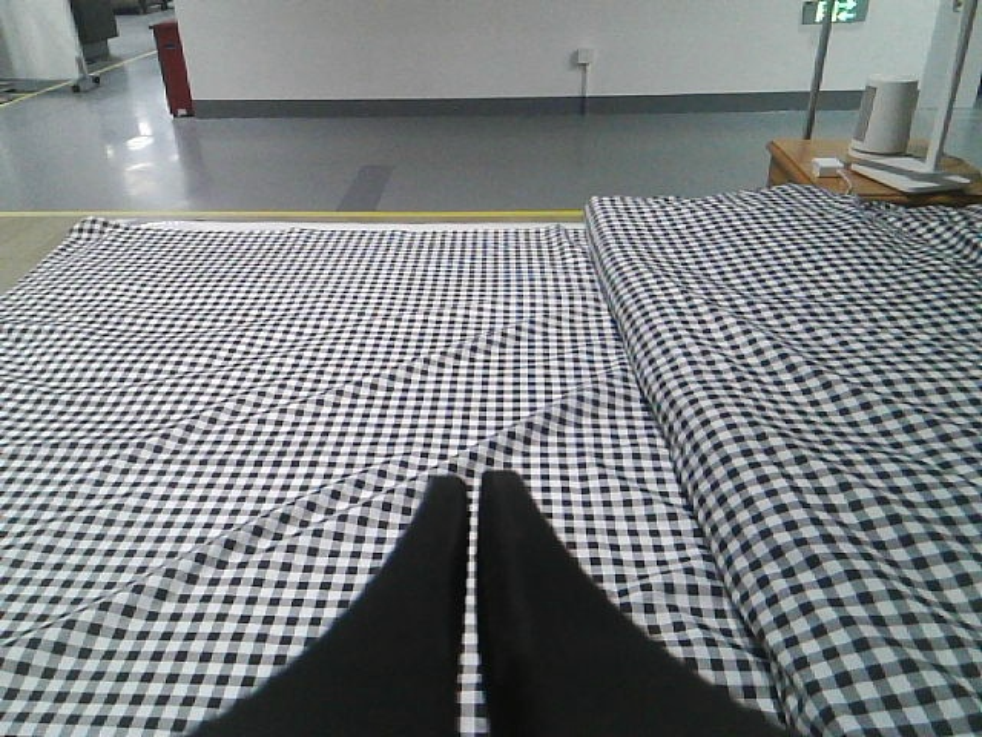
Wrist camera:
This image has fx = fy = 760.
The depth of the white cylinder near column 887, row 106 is 181.5 centimetres.
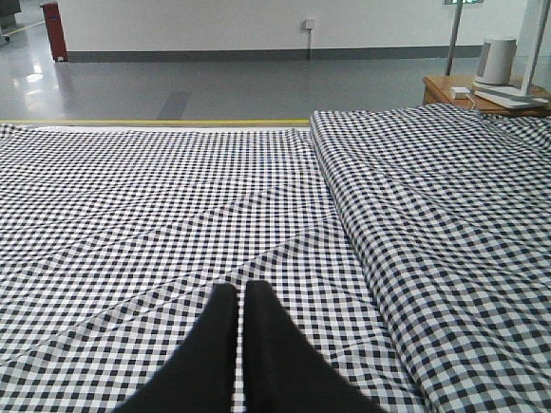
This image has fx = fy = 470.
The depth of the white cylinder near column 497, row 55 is 181.4 centimetres.
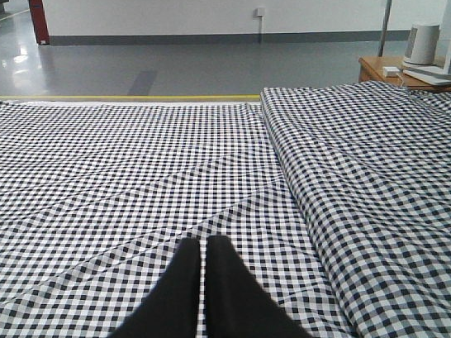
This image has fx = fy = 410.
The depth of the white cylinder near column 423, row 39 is 181.3 centimetres.
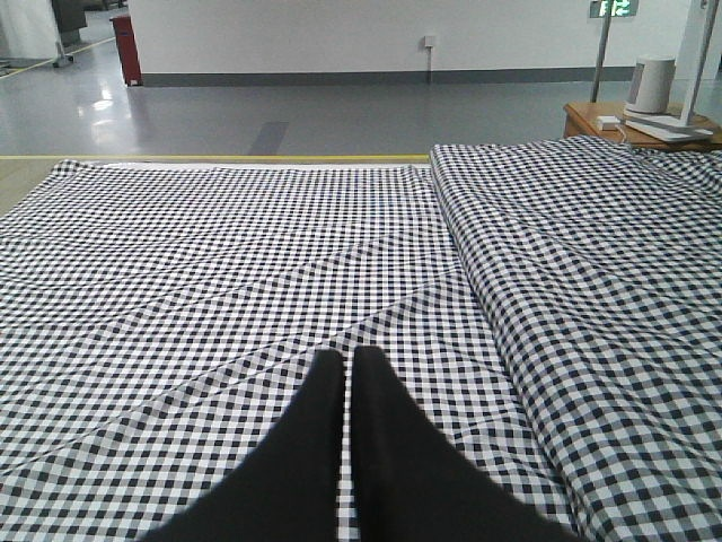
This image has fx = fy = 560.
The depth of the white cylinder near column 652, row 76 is 181.0 centimetres.
